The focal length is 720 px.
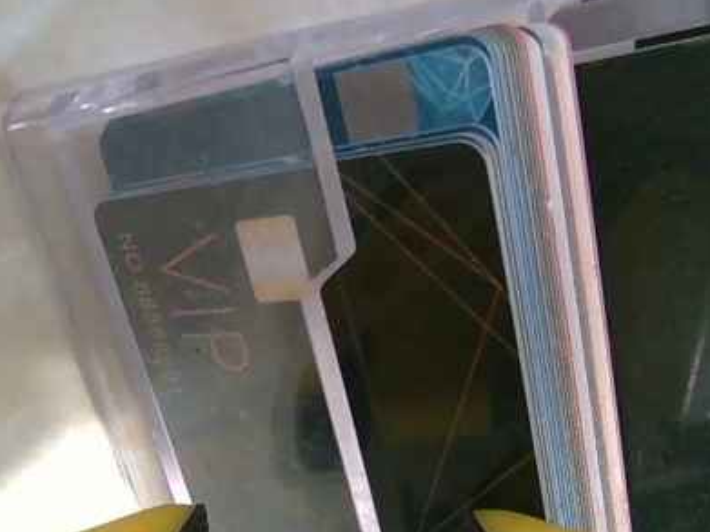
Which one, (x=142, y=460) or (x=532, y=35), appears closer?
(x=532, y=35)

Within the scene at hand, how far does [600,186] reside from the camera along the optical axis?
0.093 meters

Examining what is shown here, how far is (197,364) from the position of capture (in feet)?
0.317

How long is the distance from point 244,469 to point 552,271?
1.97 inches

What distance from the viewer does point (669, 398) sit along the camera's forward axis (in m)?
0.100

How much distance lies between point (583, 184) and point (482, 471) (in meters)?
0.037

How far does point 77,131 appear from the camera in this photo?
0.097 metres

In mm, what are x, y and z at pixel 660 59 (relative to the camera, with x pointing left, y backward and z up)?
(-36, -87, 25)

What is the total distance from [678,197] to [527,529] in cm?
4.5

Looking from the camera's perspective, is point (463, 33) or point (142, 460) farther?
point (142, 460)

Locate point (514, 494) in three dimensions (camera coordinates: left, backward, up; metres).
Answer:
(-0.019, -0.086, -0.027)

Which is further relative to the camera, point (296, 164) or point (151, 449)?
point (151, 449)

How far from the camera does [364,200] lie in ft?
0.260

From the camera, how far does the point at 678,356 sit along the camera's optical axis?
0.320 ft

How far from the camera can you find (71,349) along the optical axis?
0.339 ft

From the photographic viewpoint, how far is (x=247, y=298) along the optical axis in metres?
0.089

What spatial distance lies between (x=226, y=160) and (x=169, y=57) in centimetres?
3.6

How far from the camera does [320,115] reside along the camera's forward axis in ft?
0.257

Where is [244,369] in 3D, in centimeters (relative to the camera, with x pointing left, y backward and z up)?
(1.5, -9.3, -1.4)

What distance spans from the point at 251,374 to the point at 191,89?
36 mm
